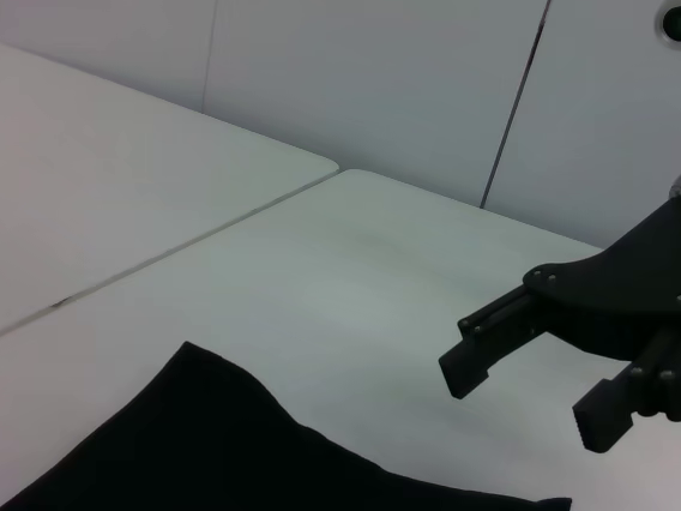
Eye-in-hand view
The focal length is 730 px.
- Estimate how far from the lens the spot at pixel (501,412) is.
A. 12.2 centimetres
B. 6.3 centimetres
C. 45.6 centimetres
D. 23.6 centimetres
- C
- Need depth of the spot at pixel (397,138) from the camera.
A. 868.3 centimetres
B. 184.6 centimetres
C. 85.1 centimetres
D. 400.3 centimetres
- C
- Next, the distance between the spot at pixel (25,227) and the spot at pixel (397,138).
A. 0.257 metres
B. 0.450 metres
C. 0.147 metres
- B
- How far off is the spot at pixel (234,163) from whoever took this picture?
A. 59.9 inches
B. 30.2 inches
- B
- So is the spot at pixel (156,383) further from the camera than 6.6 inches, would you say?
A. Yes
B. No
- A
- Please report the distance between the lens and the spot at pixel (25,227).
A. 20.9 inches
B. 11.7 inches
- A
